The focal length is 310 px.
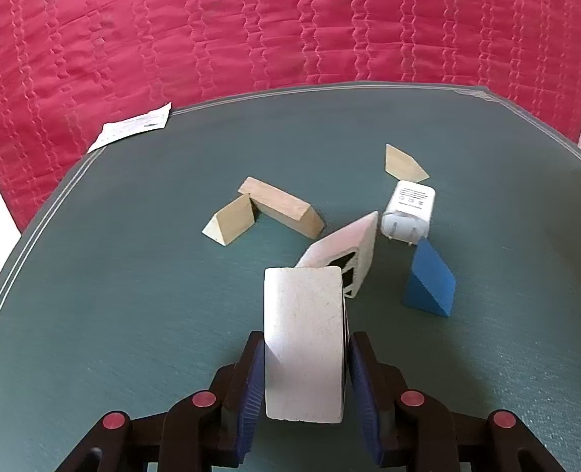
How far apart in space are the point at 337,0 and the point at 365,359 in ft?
1.962

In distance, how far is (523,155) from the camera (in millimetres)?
283

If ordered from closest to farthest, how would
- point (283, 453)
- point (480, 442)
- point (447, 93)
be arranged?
point (480, 442)
point (283, 453)
point (447, 93)

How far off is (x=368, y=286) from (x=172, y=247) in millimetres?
140

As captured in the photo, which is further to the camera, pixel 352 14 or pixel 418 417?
pixel 352 14

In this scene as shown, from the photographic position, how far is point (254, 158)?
12.04 inches

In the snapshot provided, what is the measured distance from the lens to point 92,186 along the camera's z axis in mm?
324

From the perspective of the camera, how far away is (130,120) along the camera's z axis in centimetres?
48.6

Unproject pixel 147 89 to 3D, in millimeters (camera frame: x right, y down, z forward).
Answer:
(-277, -285, 505)

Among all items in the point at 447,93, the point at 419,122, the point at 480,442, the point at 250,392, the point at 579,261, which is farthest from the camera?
the point at 447,93

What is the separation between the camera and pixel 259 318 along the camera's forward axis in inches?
6.39

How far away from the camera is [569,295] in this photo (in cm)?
13.9

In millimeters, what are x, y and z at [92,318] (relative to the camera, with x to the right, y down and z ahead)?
(-134, 52, 173)

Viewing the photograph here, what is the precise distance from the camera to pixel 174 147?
364mm

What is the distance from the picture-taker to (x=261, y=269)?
0.621 ft

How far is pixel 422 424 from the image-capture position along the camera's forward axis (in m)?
0.061

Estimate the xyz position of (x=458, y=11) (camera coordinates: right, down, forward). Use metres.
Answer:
(0.335, -0.482, 0.451)

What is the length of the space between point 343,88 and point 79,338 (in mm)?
510

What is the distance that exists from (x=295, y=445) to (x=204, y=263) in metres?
0.128

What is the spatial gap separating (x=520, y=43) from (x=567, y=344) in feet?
2.448

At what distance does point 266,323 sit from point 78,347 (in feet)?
0.459

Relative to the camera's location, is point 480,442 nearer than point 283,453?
Yes

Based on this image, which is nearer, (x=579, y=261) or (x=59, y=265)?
(x=579, y=261)
